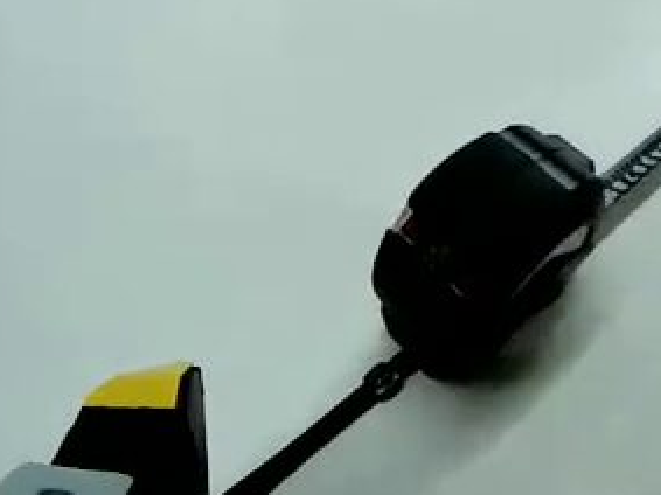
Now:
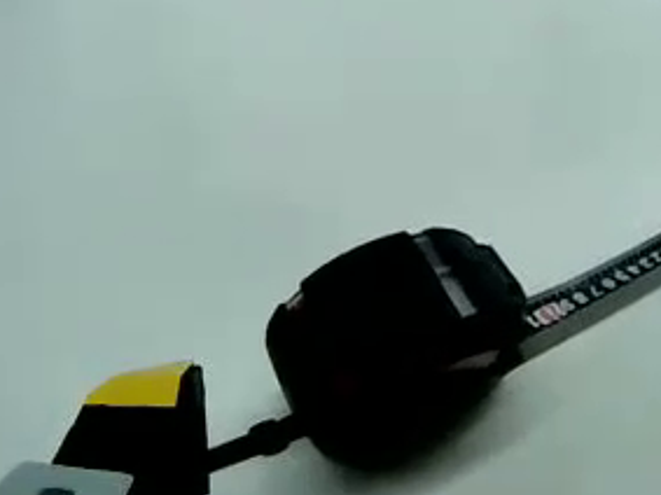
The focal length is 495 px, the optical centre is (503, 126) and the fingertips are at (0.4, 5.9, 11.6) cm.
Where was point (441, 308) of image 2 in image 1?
[547, 187]
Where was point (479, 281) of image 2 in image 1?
[566, 162]
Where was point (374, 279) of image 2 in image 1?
[480, 175]
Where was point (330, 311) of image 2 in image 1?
[443, 219]
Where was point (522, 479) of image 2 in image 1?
[617, 362]
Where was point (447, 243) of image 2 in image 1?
[527, 136]
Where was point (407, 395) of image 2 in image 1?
[516, 290]
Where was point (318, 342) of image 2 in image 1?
[434, 255]
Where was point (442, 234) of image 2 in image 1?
[519, 129]
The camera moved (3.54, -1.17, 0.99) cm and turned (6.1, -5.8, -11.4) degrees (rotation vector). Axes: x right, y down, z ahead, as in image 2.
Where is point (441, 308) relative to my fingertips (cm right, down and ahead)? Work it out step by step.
Match in image 1: (547, 187)
Lens distortion: small
With the camera's turn undone = (547, 187) rotated by (-6.1, 5.8, 11.4) degrees = (580, 255)
Shift in x = 580 - 441 = 139 px
Pixels from centre = 580 - 503 = 77 px
Depth = (focal length * move right - pixels from centre * move ahead) / shift = (495 * 3.54 - 77 * 0.99) / 139 = (1752.3 - 76.23) / 139 = 1676.07 / 139 = 12.1 cm
Right of the camera ~ -1.6 cm
Down from the camera ~ 4.7 cm
Offset = (right, down, depth) - fingertips = (-1.6, 4.7, 12.1) - (0.4, 5.9, 11.6) = (-2.0, -1.2, 0.5) cm
Would the fingertips close on that exact spot? maybe
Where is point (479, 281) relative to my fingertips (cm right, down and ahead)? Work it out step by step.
Match in image 1: (566, 162)
Lens distortion: small
With the camera's turn undone = (566, 162) rotated by (-6.1, 5.8, 11.4) degrees = (605, 234)
Shift in x = 605 - 479 = 126 px
Pixels from centre = 605 - 503 = 102 px
Depth = (focal length * move right - pixels from centre * move ahead) / shift = (495 * 3.54 - 102 * 0.99) / 126 = (1752.3 - 100.98) / 126 = 1651.32 / 126 = 13.1 cm
Right of the camera ~ -0.7 cm
Down from the camera ~ 4.3 cm
Offset = (right, down, depth) - fingertips = (-0.7, 4.3, 13.1) - (0.4, 5.9, 11.6) = (-1.1, -1.6, 1.5) cm
Would the fingertips close on that exact spot? no
